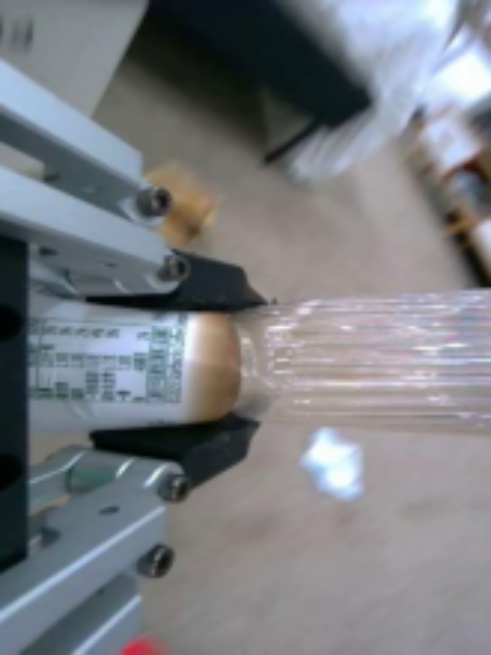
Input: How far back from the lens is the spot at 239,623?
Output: Roughly 19.1 inches.
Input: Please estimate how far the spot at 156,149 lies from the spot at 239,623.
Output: Looks like 38.3 inches.
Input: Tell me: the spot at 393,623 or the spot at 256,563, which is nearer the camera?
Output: Closer: the spot at 256,563
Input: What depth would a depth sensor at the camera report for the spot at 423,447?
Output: It's 39.0 inches away.
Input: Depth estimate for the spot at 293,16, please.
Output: It's 30.8 inches away.
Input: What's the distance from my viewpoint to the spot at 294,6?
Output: Approximately 30.1 inches.
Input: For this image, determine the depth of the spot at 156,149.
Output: 33.0 inches.
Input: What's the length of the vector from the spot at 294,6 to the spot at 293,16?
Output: 0.7 inches or so.
